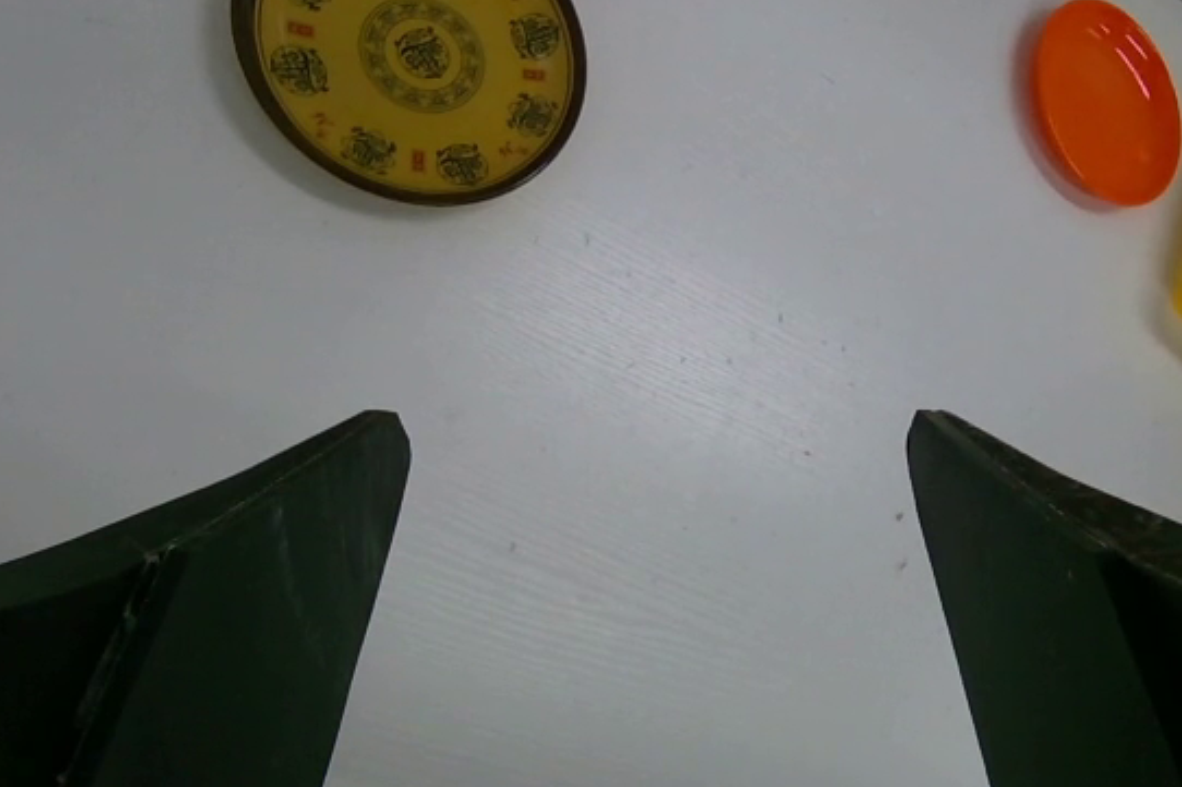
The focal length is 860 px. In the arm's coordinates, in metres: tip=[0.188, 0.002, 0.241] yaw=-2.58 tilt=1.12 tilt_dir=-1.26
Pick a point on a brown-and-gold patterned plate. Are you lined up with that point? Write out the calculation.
Brown-and-gold patterned plate: at (411, 38)
Going straight down, the gripper lands at: (418, 460)
Error right in the picture ≈ -0.013 m
Error up in the picture ≈ 0.186 m
Picture right, in the arm's axes = (cos(yaw), sin(yaw)) = (cos(-2.58), sin(-2.58)) = (-0.846, -0.533)
Picture up, in the arm's axes = (-sin(yaw), cos(yaw)) = (0.533, -0.846)
Move = error right × picture right + error up × picture up = -0.013 × (-0.846, -0.533) + 0.186 × (0.533, -0.846) = (0.110, -0.150) m
Goal = tip + move = (0.188, 0.002) + (0.110, -0.150) = (0.298, -0.148) m
Length of the move = √(0.110² + (-0.150)²) = 0.186 m
Lined up (within 0.02 m)? 0.186 ≥ 0.02, so no
